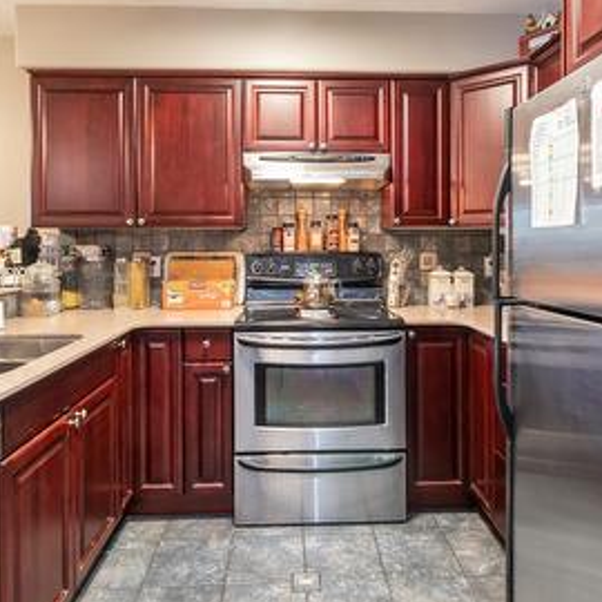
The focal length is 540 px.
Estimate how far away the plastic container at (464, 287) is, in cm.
304.3
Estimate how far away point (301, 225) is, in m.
3.124
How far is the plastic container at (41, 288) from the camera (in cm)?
283.6
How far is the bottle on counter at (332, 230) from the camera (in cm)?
313.7
